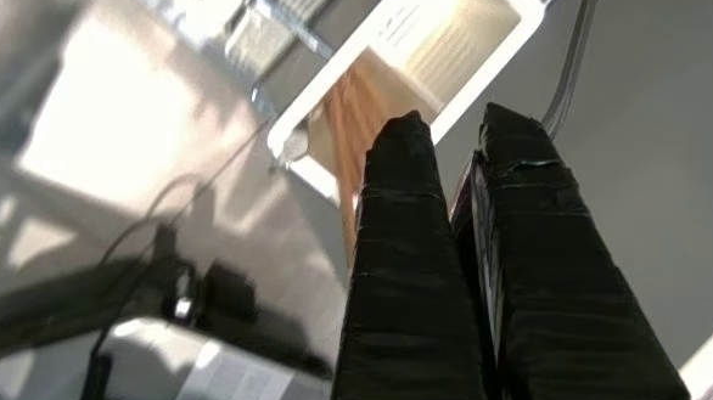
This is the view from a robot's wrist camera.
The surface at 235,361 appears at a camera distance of 83.4 centimeters.
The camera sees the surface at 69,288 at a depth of 104.7 centimeters.
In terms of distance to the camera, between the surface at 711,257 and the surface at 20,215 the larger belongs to the surface at 20,215.
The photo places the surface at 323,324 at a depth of 110.9 centimeters.
